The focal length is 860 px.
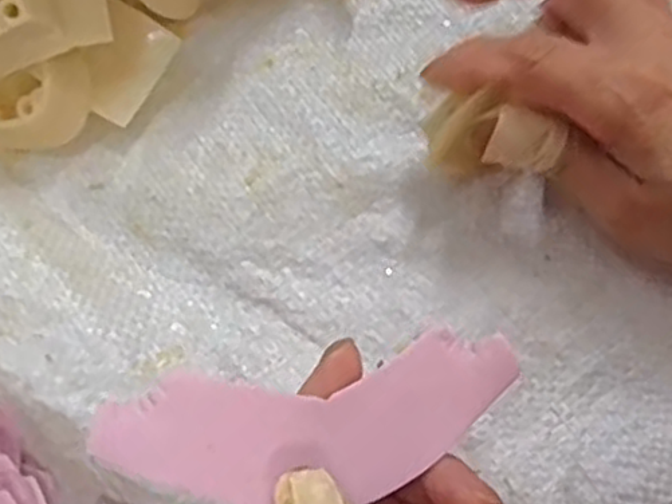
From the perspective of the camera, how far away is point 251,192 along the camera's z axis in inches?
12.15

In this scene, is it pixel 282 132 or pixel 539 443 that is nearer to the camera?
pixel 539 443

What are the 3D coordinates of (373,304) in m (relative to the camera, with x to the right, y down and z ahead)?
(0.013, 0.018, 0.300)

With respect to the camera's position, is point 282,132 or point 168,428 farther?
point 282,132

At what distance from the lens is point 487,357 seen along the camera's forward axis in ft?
0.820

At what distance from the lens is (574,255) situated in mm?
300

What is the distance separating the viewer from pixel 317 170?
310 millimetres

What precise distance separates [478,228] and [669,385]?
8.3 cm

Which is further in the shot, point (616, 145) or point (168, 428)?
point (616, 145)

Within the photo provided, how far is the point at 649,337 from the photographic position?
11.45 inches

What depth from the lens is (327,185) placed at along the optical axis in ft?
1.014

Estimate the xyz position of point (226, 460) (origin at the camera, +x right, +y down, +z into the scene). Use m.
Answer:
(-0.028, 0.054, 0.222)

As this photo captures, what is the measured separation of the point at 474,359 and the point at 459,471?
32mm

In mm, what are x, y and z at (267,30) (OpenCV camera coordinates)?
(-26, -85, 329)

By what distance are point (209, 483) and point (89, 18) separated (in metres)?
0.163

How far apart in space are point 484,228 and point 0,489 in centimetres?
18.0

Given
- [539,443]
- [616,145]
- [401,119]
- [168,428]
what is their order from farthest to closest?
[401,119]
[539,443]
[616,145]
[168,428]

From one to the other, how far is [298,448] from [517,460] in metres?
0.087

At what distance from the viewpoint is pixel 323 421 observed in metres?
0.231

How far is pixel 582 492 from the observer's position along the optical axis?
0.277 meters

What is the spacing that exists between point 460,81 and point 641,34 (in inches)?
2.22

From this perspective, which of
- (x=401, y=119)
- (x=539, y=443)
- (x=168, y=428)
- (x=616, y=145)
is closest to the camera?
(x=168, y=428)

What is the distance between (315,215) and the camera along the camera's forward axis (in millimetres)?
307
